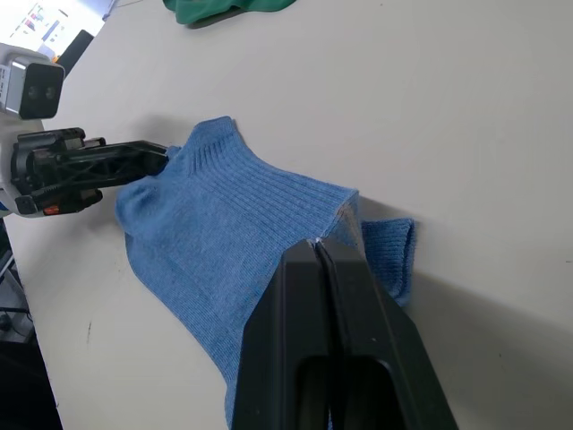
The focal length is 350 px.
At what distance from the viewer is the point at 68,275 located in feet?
0.98

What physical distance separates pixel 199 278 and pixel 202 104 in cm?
16.4

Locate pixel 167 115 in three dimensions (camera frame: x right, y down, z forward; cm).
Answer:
(-10.8, -9.1, 31.8)

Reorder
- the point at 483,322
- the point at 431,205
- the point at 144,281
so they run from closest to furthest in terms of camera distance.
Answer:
the point at 483,322 → the point at 431,205 → the point at 144,281

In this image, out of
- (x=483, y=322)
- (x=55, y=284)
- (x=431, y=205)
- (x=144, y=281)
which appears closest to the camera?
(x=483, y=322)

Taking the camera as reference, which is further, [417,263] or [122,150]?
[122,150]

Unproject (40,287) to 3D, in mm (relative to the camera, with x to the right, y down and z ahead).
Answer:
(-229, 67, 323)

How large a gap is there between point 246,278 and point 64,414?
0.552 feet

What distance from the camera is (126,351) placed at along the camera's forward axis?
0.21 metres

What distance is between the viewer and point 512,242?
11.8 cm

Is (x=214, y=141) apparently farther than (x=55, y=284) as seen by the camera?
No

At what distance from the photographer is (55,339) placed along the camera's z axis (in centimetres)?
26.7

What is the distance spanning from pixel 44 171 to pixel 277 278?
0.24m

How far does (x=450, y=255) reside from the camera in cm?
12.6

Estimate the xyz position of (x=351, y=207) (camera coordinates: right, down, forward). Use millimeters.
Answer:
(26, -3, 140)

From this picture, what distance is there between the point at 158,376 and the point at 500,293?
167mm

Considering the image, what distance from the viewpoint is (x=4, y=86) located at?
0.24 metres

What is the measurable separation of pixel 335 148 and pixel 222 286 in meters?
0.09

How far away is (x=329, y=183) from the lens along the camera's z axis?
0.560 ft

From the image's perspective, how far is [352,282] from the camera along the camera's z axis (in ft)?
0.23

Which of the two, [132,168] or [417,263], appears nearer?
[417,263]

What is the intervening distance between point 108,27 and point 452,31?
0.67 metres

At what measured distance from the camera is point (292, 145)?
0.660 feet
